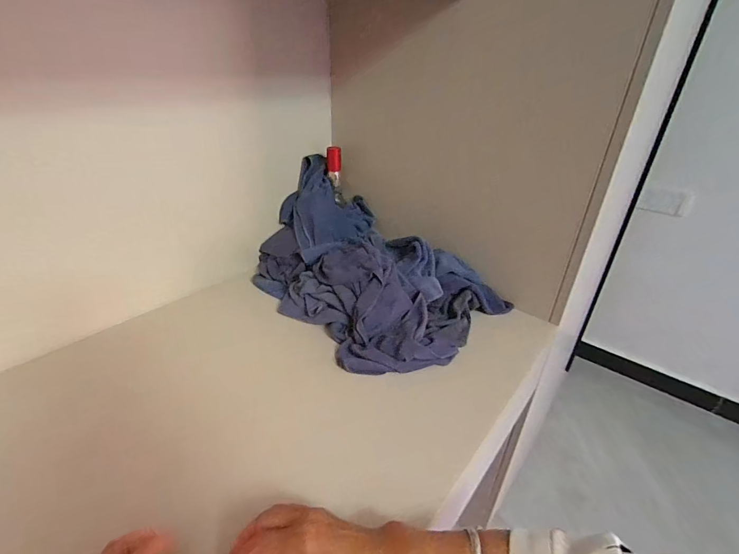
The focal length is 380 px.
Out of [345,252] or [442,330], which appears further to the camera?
[345,252]

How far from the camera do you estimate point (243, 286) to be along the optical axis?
0.839 meters

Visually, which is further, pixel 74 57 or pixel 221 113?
pixel 221 113

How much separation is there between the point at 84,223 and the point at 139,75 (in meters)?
0.280

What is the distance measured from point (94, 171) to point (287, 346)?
492mm

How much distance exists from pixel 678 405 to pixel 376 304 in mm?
1483

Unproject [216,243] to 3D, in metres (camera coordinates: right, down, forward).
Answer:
(-0.330, -0.071, 0.818)

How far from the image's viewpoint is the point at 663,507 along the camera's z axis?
122.1 centimetres

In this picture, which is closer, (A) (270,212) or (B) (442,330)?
(B) (442,330)

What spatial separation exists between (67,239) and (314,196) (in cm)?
45.6

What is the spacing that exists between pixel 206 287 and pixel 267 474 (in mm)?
401

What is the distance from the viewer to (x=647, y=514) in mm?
1236

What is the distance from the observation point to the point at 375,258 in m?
0.683

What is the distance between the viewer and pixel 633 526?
1.246 m

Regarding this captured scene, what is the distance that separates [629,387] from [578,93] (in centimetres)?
136.4

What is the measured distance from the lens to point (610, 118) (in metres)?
0.568

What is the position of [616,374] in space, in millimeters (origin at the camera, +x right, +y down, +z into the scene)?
(1001, 396, 1540)

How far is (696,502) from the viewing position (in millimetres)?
1198

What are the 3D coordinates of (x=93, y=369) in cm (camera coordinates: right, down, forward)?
(-47.2, 15.8, 64.9)

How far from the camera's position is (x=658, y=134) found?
875 mm

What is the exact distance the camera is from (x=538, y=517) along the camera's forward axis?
3.857 ft

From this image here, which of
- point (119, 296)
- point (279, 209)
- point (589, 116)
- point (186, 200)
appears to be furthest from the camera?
point (279, 209)

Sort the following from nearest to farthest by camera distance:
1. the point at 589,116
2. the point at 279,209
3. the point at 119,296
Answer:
the point at 589,116 → the point at 119,296 → the point at 279,209
